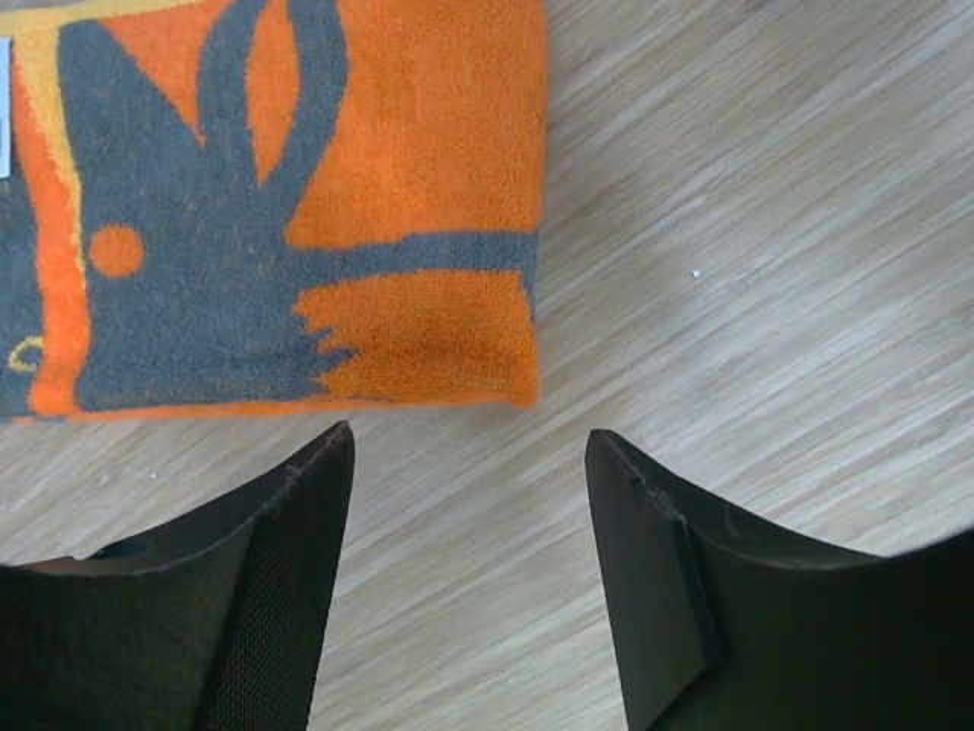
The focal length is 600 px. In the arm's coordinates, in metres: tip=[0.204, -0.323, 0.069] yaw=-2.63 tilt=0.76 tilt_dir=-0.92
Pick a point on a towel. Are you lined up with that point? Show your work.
Towel: pixel (271, 201)
Spot straight below the gripper: (497, 402)
Error right in the image ≈ -0.070 m
Error up in the image ≈ 0.066 m
Image right, in the arm's axes = (cos(yaw), sin(yaw)) = (cos(-2.63), sin(-2.63)) = (-0.872, -0.490)
Image up, in the arm's axes = (-sin(yaw), cos(yaw)) = (0.490, -0.872)
Move = error right × image right + error up × image up = -0.070 × (-0.872, -0.490) + 0.066 × (0.490, -0.872) = (0.093, -0.023) m
Goal = tip + move = (0.204, -0.323) + (0.093, -0.023) = (0.297, -0.346) m
Length of the move = √(0.093² + (-0.023)²) = 0.096 m
Lined up (within 0.02 m)? 0.096 ≥ 0.02, so no
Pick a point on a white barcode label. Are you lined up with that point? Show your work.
White barcode label: pixel (5, 159)
Spot straight below the gripper: (497, 402)
Error right in the image ≈ -0.158 m
Error up in the image ≈ 0.081 m
Image right, in the arm's axes = (cos(yaw), sin(yaw)) = (cos(-2.63), sin(-2.63)) = (-0.872, -0.490)
Image up, in the arm's axes = (-sin(yaw), cos(yaw)) = (0.490, -0.872)
Move = error right × image right + error up × image up = -0.158 × (-0.872, -0.490) + 0.081 × (0.490, -0.872) = (0.177, 0.007) m
Goal = tip + move = (0.204, -0.323) + (0.177, 0.007) = (0.381, -0.316) m
Length of the move = √(0.177² + 0.007²) = 0.177 m
Lined up (within 0.02 m)? 0.177 ≥ 0.02, so no
